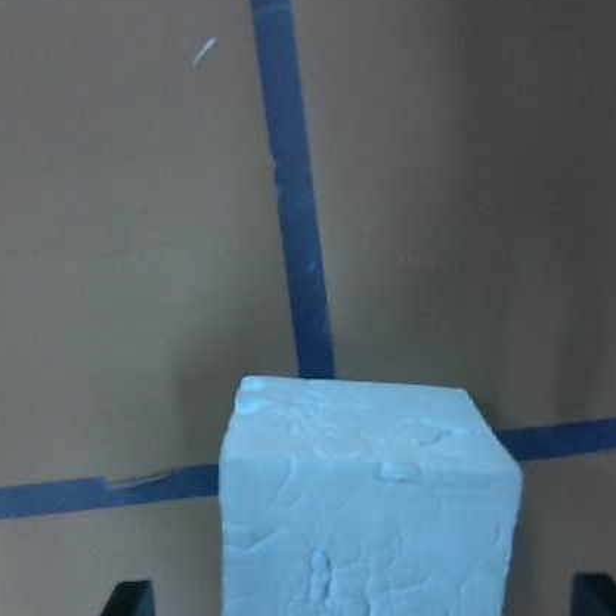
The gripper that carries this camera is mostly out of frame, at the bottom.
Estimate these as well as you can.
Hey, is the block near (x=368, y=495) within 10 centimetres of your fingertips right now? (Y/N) Y
